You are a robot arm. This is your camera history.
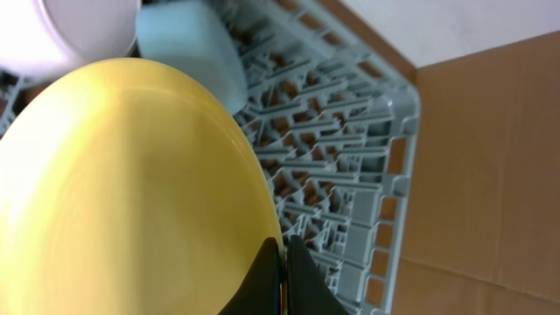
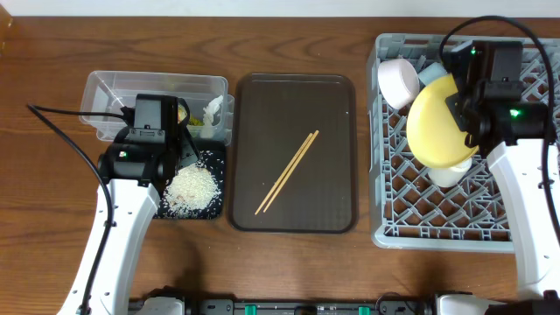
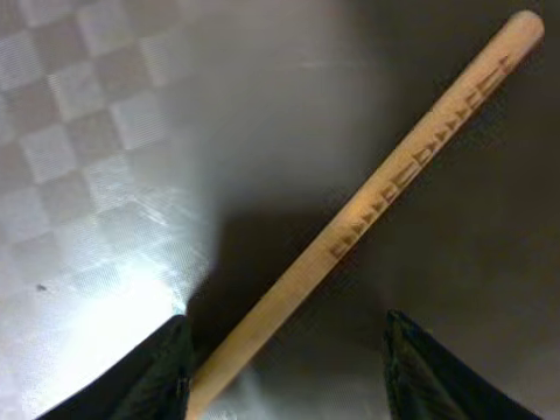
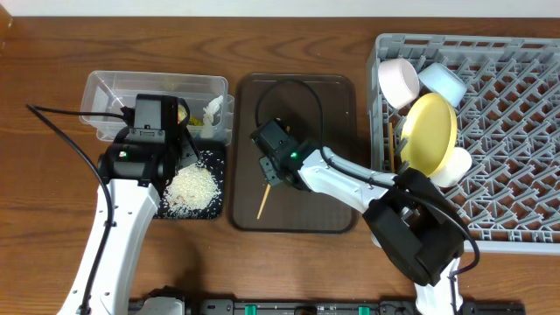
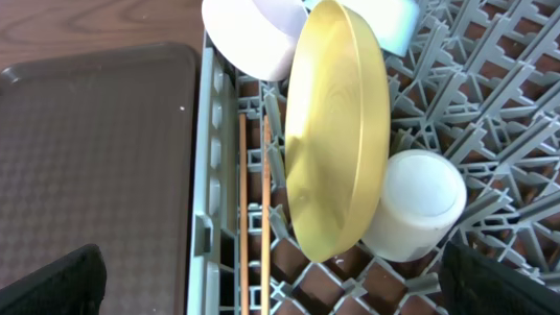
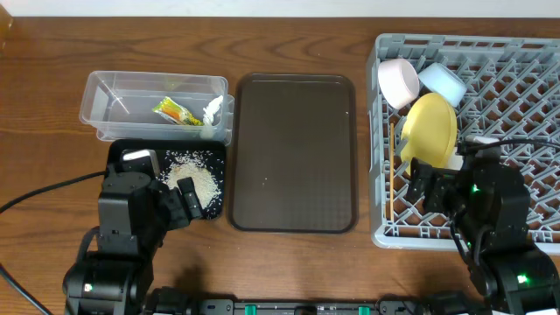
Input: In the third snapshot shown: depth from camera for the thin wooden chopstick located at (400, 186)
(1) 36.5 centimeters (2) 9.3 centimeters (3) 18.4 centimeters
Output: (2) 9.3 centimeters
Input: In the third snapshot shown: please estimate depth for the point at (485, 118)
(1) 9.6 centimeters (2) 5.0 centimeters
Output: (1) 9.6 centimeters
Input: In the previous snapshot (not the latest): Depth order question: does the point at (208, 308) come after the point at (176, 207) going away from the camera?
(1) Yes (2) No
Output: (2) No
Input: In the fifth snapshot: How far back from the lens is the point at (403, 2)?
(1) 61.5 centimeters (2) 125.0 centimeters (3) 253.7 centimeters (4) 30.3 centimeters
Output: (4) 30.3 centimeters
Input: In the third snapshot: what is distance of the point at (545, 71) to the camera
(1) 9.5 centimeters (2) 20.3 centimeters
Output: (1) 9.5 centimeters
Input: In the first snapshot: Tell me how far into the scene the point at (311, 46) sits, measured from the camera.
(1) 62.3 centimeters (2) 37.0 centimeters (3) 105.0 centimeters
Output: (2) 37.0 centimeters
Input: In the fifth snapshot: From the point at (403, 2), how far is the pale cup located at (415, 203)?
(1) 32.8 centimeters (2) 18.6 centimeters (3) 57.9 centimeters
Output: (2) 18.6 centimeters
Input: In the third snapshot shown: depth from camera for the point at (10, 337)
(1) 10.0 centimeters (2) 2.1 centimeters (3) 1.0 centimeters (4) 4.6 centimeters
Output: (1) 10.0 centimeters
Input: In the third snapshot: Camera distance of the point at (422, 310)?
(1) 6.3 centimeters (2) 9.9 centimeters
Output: (2) 9.9 centimeters
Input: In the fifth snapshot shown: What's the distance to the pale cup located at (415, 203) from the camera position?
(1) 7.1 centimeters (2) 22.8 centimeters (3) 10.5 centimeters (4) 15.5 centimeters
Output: (2) 22.8 centimeters
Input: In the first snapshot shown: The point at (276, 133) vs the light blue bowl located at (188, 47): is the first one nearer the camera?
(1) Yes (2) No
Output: (2) No
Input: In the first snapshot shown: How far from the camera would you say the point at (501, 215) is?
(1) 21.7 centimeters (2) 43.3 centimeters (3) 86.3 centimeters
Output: (2) 43.3 centimeters
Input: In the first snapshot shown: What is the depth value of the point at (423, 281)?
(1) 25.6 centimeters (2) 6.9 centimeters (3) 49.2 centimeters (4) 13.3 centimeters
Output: (3) 49.2 centimeters
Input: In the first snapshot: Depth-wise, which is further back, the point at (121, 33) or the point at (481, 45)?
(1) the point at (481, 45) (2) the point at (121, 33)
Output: (1) the point at (481, 45)
